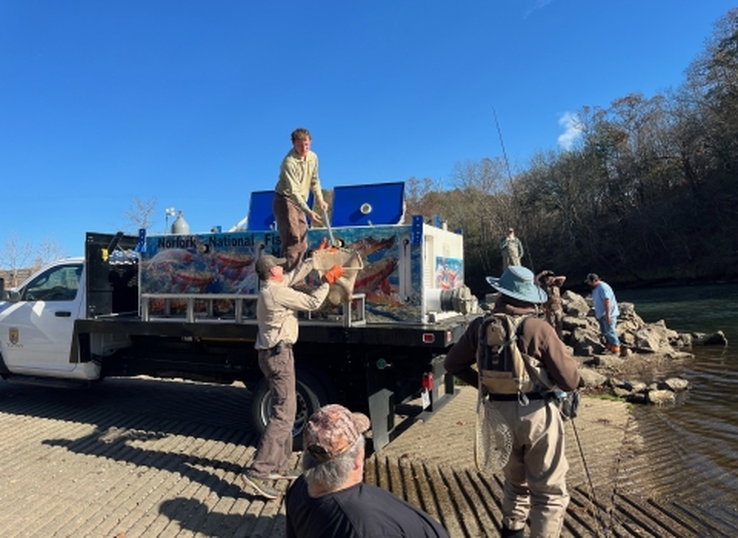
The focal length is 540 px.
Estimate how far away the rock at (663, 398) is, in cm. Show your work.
Opposite edges: (647, 397), (675, 396)
Real size ~ 40.2 cm
Size in the image = sqrt((675 - 647)**2 + (397 - 396)**2) = 28 px
Depth = focal length * real size / size in the image = 540 * 40.2 / 28 = 775.3 cm
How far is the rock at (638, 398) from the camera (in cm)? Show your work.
Opposite edges: (626, 398), (647, 398)
Real size ~ 31.5 cm
Size in the image = 647 - 626 = 21 px
Depth = focal length * real size / size in the image = 540 * 31.5 / 21 = 810.0 cm
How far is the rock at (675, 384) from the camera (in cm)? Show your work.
Opposite edges: (661, 383), (689, 383)
Real size ~ 42.7 cm
Size in the image = 689 - 661 = 28 px
Depth = focal length * real size / size in the image = 540 * 42.7 / 28 = 823.5 cm
